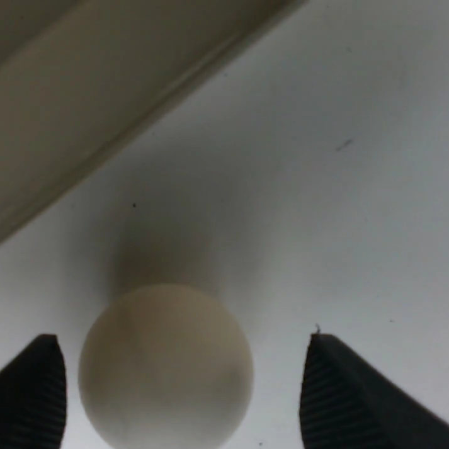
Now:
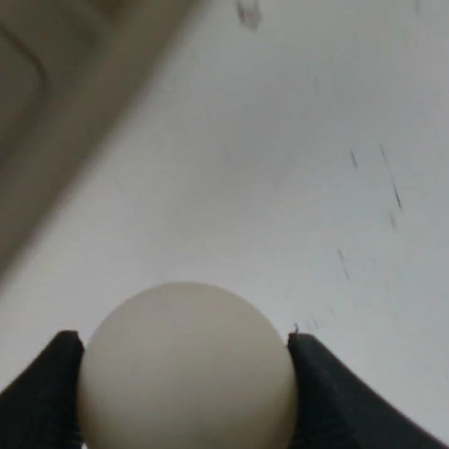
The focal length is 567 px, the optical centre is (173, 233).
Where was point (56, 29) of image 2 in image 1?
out of view
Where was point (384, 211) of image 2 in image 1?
out of view
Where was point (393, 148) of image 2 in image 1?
out of view
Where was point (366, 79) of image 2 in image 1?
out of view
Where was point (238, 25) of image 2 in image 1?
out of view
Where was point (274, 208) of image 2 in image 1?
out of view
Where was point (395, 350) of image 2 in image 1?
out of view
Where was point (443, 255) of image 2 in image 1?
out of view
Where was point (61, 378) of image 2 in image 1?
on the gripper
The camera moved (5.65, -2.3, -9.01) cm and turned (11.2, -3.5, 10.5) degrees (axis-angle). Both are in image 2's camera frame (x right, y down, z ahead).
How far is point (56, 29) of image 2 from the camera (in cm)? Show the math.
Same point in image 1: out of view, so can't triangulate
Depth ≈ 25.9 cm
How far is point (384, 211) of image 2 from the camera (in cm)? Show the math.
Same point in image 1: out of view, so can't triangulate
Depth ≈ 24.9 cm
